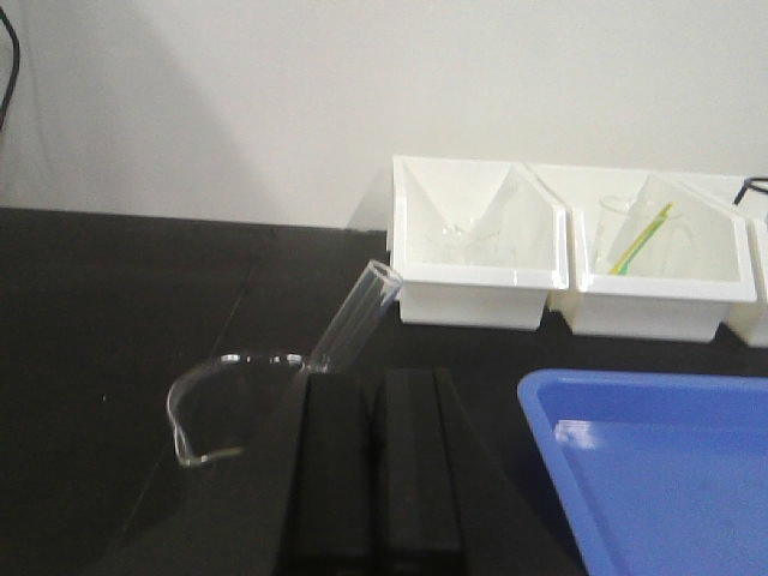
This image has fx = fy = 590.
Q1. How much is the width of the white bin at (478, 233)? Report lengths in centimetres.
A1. 15.4 centimeters

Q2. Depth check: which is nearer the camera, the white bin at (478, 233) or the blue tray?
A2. the blue tray

